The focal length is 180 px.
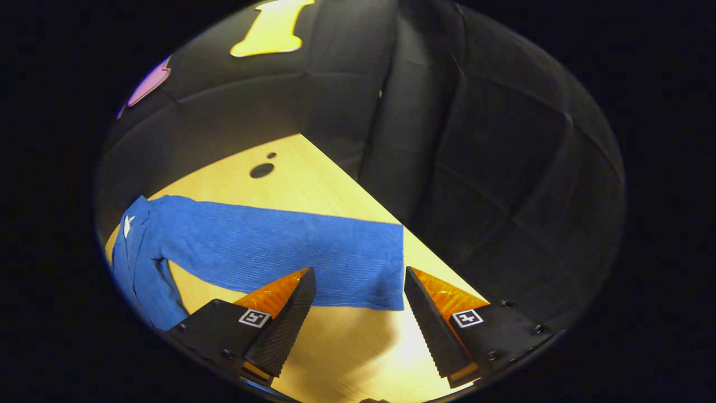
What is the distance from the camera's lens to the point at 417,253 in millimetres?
221

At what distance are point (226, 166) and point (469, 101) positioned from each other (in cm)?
65.4

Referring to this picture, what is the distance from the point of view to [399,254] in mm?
218

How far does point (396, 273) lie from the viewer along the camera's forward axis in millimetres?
199

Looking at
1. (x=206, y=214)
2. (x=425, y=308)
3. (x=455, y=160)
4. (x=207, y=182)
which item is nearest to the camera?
(x=425, y=308)

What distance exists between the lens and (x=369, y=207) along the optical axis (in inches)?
10.79

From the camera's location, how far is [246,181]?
0.987ft

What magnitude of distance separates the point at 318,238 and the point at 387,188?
0.526 metres

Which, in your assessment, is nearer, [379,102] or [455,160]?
[455,160]

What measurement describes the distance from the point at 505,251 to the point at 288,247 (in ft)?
2.105

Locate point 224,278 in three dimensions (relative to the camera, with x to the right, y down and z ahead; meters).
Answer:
(-0.173, 0.106, 0.163)

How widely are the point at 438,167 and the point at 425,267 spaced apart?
0.417 meters

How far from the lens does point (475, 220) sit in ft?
1.611

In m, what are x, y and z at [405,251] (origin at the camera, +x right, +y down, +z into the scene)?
(0.060, 0.068, 0.222)

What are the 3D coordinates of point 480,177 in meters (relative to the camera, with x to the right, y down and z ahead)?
(0.350, -0.092, 0.424)

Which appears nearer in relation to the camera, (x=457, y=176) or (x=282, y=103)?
(x=282, y=103)

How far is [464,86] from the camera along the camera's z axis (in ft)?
1.037

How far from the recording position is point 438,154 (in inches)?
19.52

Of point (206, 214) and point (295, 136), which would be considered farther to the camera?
point (295, 136)

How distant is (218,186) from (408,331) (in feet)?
1.388

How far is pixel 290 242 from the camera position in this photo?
0.218m

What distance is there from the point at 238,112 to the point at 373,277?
0.473m

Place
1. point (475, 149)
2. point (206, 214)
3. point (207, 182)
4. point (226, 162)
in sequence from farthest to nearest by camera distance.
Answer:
1. point (475, 149)
2. point (226, 162)
3. point (207, 182)
4. point (206, 214)
